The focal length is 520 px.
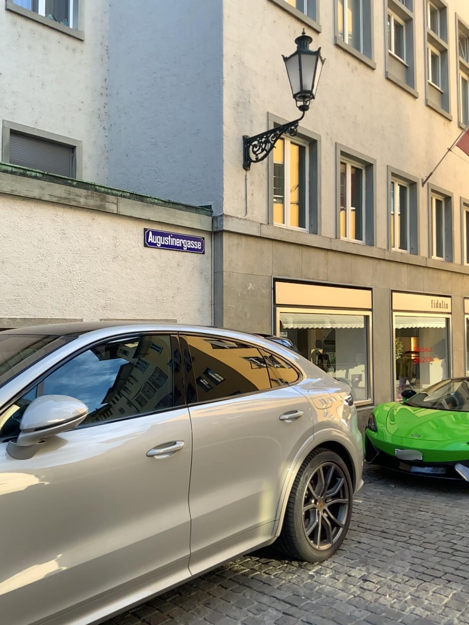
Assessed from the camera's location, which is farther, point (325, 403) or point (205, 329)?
point (325, 403)

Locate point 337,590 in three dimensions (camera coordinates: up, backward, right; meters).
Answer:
(-1.67, -3.03, 0.60)

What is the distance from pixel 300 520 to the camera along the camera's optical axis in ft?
11.1

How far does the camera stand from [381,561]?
3.43 metres

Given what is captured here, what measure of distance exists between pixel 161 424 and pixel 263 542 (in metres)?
1.19

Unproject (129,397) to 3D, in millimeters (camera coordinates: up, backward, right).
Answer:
(-543, -3053, -612)

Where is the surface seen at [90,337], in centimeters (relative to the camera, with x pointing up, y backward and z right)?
(-16, -267, -74)

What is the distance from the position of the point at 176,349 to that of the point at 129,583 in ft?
3.95

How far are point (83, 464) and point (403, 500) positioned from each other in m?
3.48

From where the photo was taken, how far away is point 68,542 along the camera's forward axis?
7.24 ft

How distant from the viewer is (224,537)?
2939mm

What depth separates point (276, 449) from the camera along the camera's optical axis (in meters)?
3.25

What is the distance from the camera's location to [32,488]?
2096mm

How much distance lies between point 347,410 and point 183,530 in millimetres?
1748

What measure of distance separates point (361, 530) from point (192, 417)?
2.04 metres

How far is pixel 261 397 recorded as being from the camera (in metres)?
3.27

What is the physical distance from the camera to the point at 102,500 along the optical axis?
2.34m

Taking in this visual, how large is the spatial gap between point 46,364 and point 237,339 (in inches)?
53.2

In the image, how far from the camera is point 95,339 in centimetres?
267
